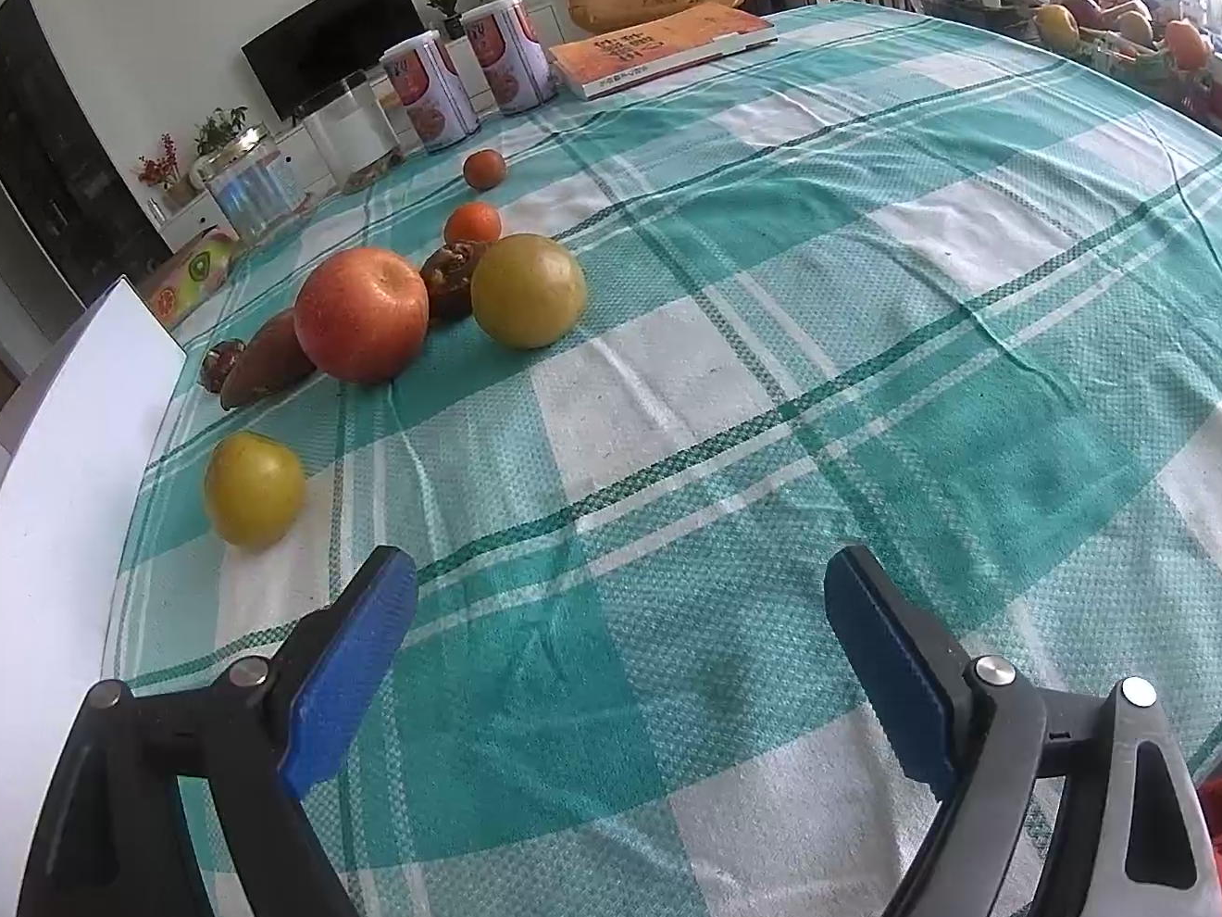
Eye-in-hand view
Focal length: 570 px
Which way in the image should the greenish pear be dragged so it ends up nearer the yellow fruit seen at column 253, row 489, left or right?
left
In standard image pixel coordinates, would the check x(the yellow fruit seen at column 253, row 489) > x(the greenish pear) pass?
no
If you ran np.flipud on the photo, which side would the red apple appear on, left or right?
left
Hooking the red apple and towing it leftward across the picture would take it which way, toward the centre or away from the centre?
away from the centre
